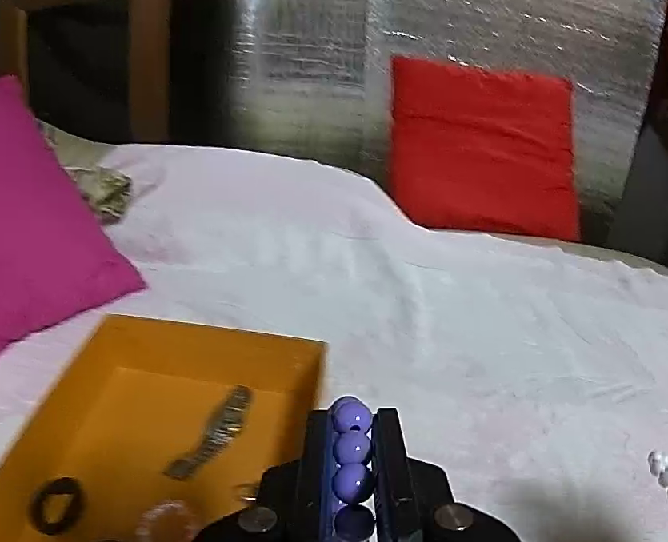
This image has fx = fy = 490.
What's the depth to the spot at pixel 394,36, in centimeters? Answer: 96.6
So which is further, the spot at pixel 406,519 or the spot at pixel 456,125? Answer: spot at pixel 456,125
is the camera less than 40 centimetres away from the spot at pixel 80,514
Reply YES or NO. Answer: YES
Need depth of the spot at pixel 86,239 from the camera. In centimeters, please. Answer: 51.6
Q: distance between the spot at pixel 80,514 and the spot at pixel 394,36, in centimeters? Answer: 100.8
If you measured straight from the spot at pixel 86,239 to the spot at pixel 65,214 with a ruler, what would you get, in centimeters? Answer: 3.9
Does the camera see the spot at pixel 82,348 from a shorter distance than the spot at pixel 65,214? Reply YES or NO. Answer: YES
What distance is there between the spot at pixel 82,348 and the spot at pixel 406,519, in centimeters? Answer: 34.8
